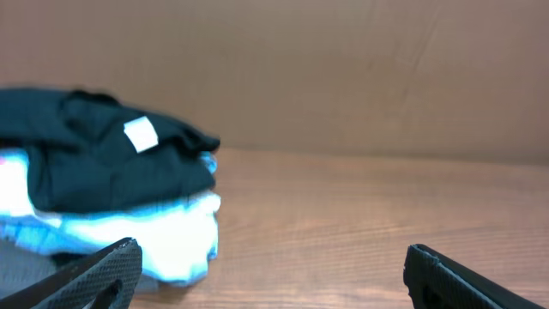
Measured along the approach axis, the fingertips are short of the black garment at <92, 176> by 5.3 inches.
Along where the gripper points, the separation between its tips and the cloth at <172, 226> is 6.5 inches.
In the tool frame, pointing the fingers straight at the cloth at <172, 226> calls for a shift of 4.4 inches left and 5.1 inches down.
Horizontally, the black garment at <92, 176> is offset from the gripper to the left.
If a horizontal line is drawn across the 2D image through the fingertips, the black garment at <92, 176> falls above it.
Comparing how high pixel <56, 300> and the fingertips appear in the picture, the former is lower.
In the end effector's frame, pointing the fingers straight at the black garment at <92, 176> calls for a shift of 6.2 inches left and 1.9 inches down.
